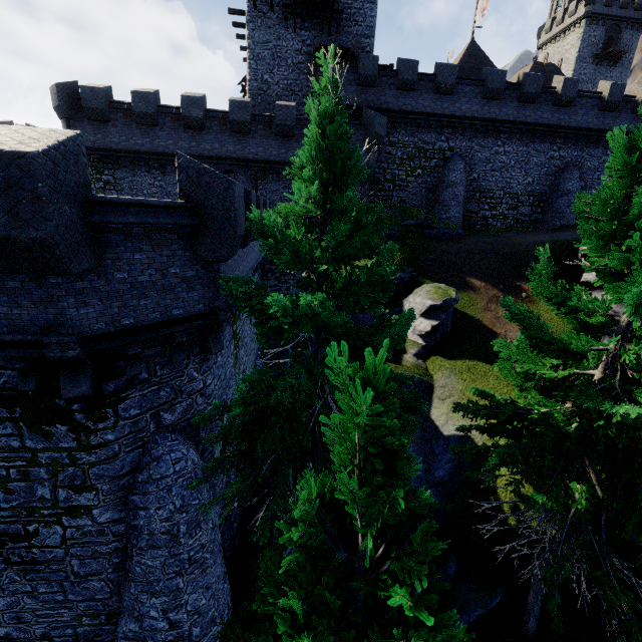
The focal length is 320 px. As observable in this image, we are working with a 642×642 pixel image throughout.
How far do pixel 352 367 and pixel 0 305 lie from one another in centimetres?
672

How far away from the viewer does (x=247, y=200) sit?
9.95 metres

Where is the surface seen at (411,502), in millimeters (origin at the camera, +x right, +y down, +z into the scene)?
(911, 1818, 3223)

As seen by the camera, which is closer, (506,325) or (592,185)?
(506,325)

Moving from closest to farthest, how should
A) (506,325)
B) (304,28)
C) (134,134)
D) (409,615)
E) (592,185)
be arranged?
(409,615) < (506,325) < (134,134) < (304,28) < (592,185)

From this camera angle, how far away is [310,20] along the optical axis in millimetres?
24344

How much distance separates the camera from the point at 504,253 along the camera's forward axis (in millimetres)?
20484

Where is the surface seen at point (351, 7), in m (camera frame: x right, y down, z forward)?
(2.32, -23.76, 24.33)

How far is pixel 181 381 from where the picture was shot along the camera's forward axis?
28.1ft

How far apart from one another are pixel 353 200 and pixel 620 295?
4785mm

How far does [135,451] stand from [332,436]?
717 centimetres

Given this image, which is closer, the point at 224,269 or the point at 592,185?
the point at 224,269

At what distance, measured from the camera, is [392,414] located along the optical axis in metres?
2.96

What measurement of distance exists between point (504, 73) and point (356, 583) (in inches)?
1286

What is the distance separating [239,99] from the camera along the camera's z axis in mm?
20891

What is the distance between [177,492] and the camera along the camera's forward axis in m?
8.14

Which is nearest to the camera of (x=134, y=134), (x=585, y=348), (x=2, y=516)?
(x=585, y=348)

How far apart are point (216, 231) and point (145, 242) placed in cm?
147

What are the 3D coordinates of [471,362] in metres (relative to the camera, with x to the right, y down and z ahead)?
(6.38, 1.76, 13.56)

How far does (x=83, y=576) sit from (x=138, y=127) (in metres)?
24.1

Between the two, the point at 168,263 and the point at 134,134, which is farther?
the point at 134,134

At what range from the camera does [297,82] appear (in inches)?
1005

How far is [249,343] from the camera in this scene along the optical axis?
19016mm
